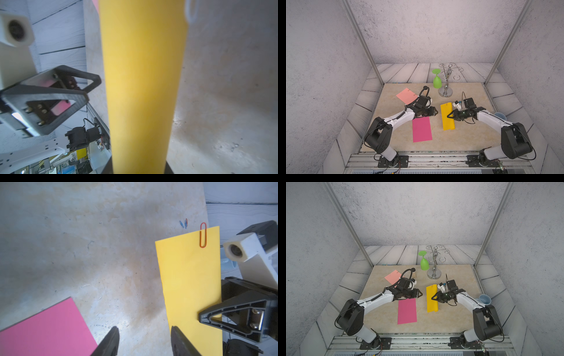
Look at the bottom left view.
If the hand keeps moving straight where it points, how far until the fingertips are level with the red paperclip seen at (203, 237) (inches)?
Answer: 2.3 in
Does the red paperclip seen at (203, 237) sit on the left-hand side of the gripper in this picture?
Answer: no
